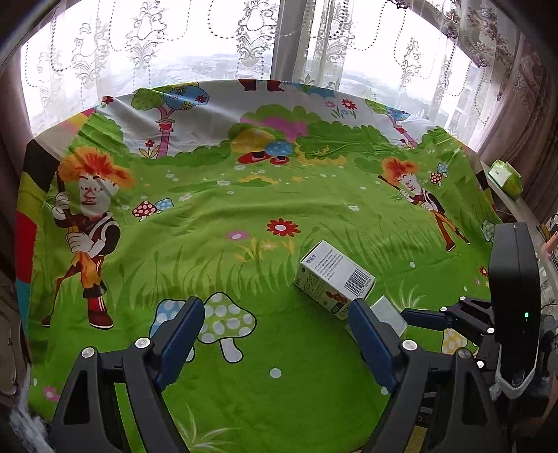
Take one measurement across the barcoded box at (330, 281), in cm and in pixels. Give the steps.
True span ≈ 5.3 cm
Opposite edges: (316, 301), (349, 258)
Apparent span = √((349 - 316)² + (301 - 258)²) = 54 px
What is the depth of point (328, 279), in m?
0.184
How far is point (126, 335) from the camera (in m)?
0.151
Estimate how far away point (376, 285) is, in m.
0.231
